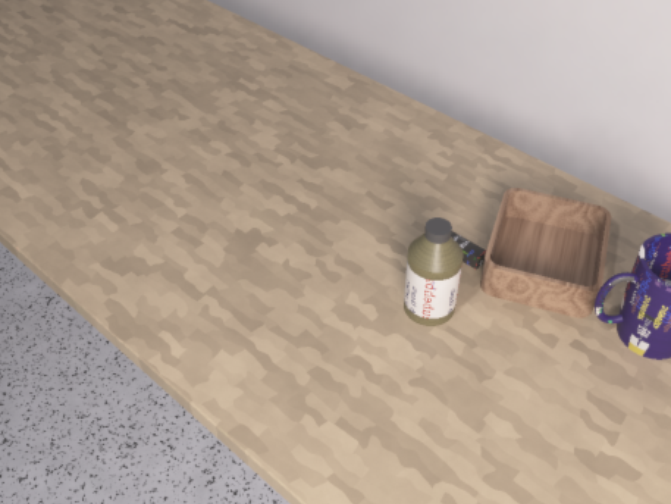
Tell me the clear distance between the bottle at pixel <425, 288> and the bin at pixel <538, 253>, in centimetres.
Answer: 4.4
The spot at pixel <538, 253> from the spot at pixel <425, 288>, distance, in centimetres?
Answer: 21.7
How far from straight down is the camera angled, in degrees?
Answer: 45
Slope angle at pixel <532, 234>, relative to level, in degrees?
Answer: 0
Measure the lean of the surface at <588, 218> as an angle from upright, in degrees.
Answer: 0
